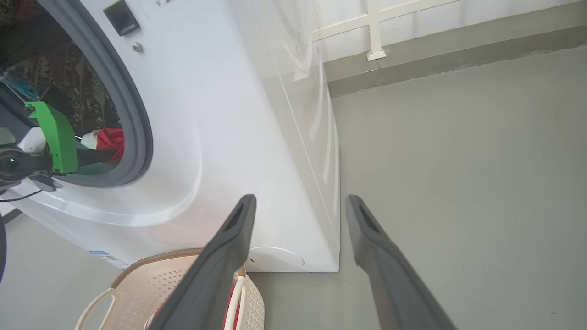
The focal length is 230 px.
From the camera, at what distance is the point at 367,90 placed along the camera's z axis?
2.726 feet

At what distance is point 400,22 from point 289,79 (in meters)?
0.83

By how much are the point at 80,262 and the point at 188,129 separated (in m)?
0.75

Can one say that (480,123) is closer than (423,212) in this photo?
No

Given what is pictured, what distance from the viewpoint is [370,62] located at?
0.82 metres

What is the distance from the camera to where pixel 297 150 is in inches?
9.00

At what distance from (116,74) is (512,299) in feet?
1.78

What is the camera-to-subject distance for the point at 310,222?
0.927ft

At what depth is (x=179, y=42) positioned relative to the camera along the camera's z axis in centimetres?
15.4

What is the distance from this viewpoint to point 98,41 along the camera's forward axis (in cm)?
17.7

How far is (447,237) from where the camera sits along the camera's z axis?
382 millimetres

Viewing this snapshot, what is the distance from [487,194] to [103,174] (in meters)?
0.65

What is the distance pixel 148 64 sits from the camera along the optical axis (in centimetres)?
18.5

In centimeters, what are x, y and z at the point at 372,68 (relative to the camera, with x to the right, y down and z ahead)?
(28.2, -34.1, 78.8)

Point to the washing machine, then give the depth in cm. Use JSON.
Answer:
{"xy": [220, 114], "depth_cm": 19.0}

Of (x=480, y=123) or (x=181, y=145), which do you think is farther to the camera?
(x=480, y=123)

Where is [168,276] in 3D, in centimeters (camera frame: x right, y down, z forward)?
(-23.6, 21.2, 41.7)

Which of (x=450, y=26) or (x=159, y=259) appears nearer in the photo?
(x=159, y=259)
